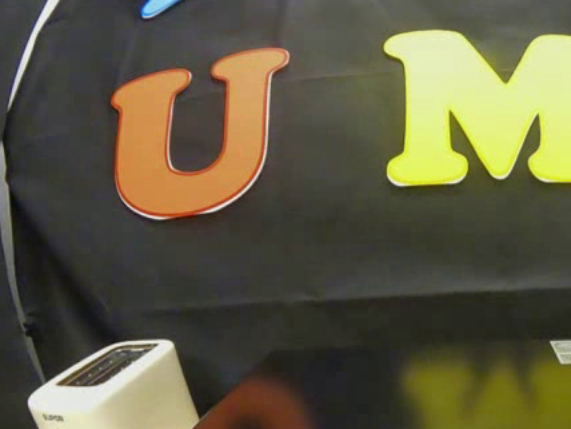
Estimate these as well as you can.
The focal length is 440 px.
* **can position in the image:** Not visible.
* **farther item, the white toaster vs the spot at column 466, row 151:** The spot at column 466, row 151.
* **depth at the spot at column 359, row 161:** 55.3 cm.
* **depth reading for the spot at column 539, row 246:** 46.7 cm.
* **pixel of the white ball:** Can't see any white ball.
